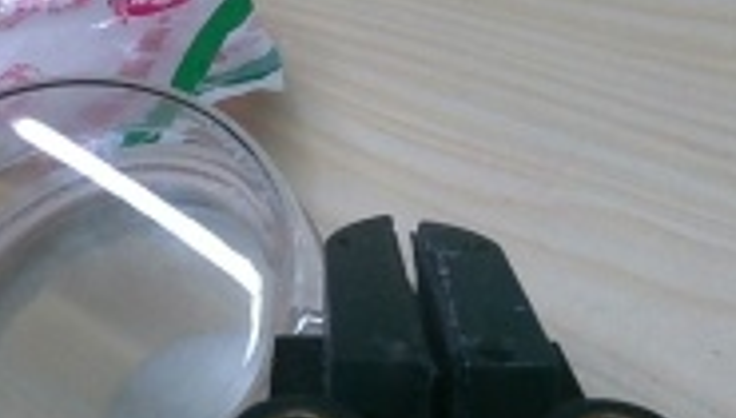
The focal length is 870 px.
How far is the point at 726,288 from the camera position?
0.722 ft

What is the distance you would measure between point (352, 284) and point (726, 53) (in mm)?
209

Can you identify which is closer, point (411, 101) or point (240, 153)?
point (240, 153)

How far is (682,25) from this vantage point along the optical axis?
10.77 inches

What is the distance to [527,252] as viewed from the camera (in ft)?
0.783

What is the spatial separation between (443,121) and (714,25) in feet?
0.286

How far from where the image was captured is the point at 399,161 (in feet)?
0.876

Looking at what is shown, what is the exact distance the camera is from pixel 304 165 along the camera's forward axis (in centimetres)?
27.4

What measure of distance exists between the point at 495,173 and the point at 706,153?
58 mm

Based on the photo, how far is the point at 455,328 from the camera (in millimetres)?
85

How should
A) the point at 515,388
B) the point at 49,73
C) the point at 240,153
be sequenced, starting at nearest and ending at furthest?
the point at 515,388
the point at 240,153
the point at 49,73

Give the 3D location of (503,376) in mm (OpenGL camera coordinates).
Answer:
(12, -15, -77)

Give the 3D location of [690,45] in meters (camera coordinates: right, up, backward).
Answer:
(0.097, 0.049, -0.268)

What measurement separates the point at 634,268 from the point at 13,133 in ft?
0.509

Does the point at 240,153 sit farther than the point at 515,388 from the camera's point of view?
Yes

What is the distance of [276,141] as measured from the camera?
283mm

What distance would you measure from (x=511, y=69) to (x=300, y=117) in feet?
0.228

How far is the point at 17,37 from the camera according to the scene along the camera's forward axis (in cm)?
28.0

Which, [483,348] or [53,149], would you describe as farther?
[53,149]

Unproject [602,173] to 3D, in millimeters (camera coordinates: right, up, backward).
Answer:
(66, 10, -248)

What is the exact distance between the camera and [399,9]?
0.306 metres

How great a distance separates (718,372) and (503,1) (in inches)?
5.72

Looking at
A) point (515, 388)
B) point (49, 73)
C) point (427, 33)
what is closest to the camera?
point (515, 388)
